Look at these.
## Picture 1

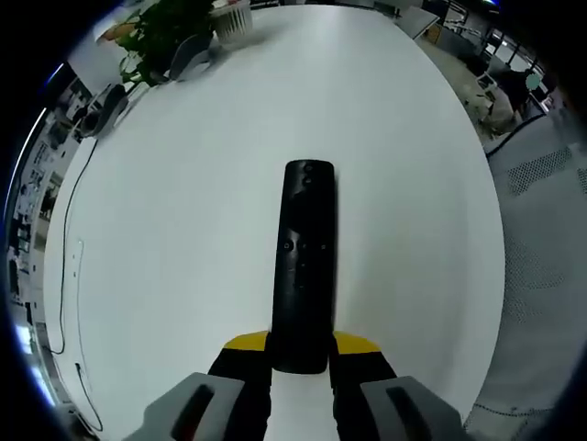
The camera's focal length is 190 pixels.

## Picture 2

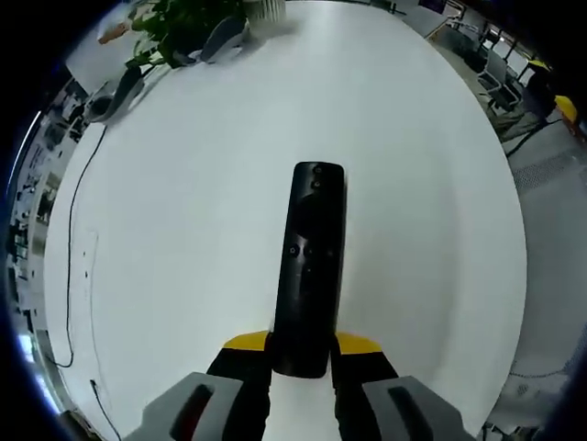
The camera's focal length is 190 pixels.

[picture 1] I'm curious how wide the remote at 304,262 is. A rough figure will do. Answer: 4 centimetres
